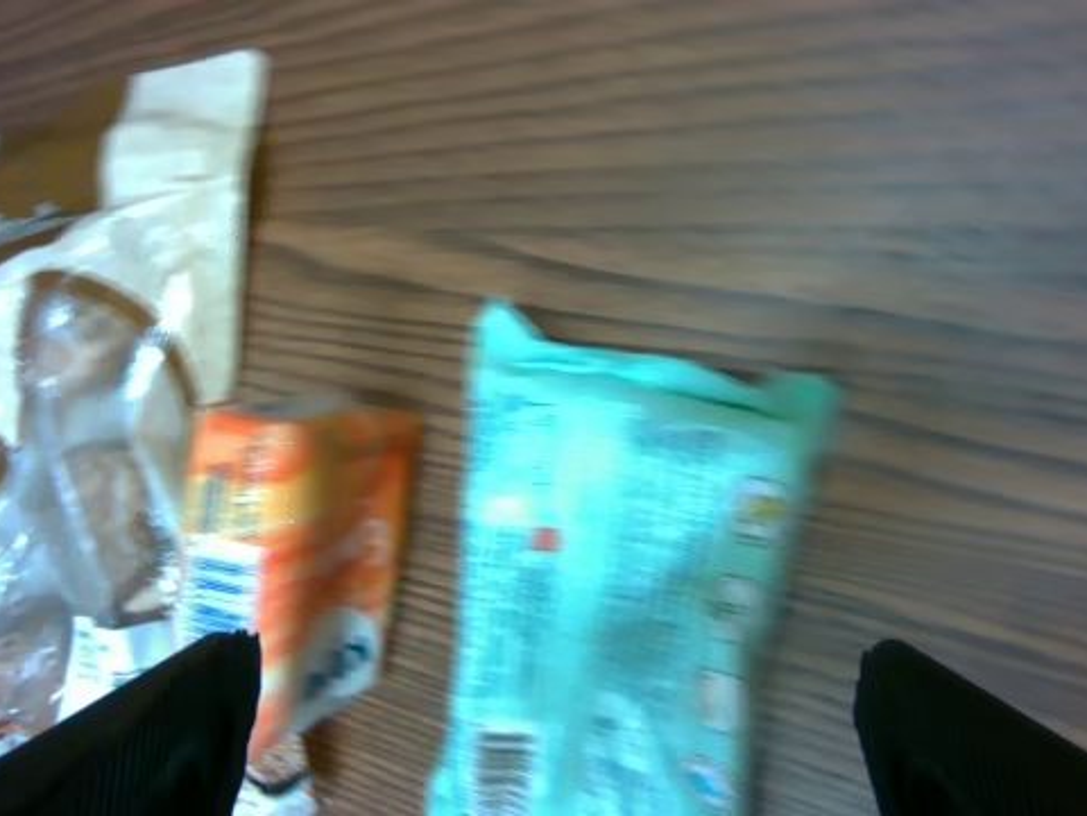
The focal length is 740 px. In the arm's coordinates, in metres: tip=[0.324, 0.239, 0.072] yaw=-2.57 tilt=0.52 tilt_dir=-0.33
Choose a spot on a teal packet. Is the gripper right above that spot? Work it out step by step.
Teal packet: at (642, 456)
Spot straight below the gripper: (655, 573)
Error right in the image ≈ -0.002 m
Error up in the image ≈ 0.024 m
Image right, in the arm's axes = (cos(yaw), sin(yaw)) = (cos(-2.57), sin(-2.57)) = (-0.841, -0.541)
Image up, in the arm's axes = (-sin(yaw), cos(yaw)) = (0.541, -0.841)
Move = error right * image right + error up * image up = -0.002 * (-0.841, -0.541) + 0.024 * (0.541, -0.841) = (0.015, -0.019) m
New position = tip + move = (0.324, 0.239) + (0.015, -0.019) = (0.339, 0.220) m
Distance to move = sqrt(0.015^2 + (-0.019)^2) = 0.024 m
Lined up (within 0.02 m)? 0.024 >= 0.02, so no
